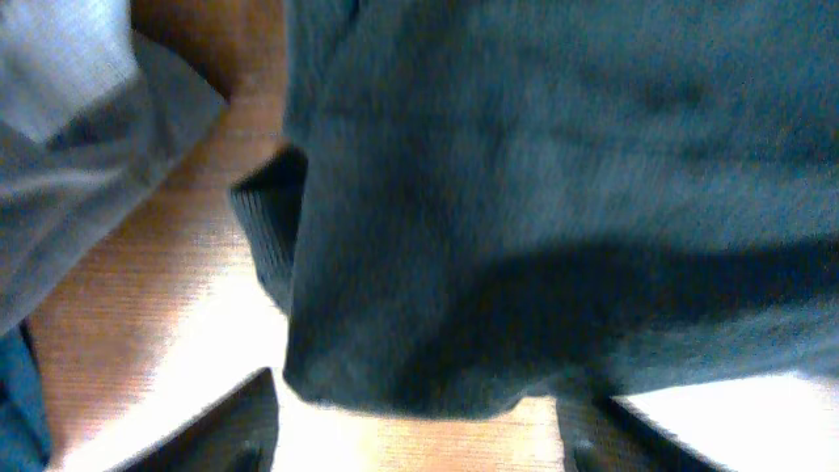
Prompt: Is a left pan the correct fix for the dark cloth seen at (557,169) being off-centre?
Response: No.

Prompt: Would the horizontal pixel coordinate of the centre be smaller than that of the fabric seen at (24,433)?
Response: No.

Prompt: Of left or right, which half of the picture lacks the part of the dark cloth seen at (557,169)?
Response: Left.

